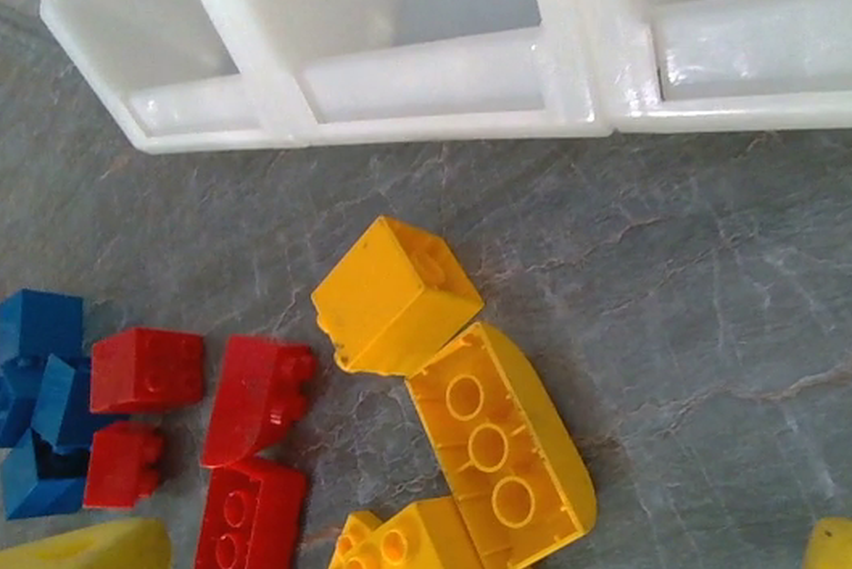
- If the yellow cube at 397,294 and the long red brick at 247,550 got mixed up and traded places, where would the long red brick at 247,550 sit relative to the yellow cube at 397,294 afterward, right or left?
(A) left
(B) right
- (B)
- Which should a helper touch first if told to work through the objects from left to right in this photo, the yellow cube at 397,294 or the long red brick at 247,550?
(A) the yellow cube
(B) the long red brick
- (B)
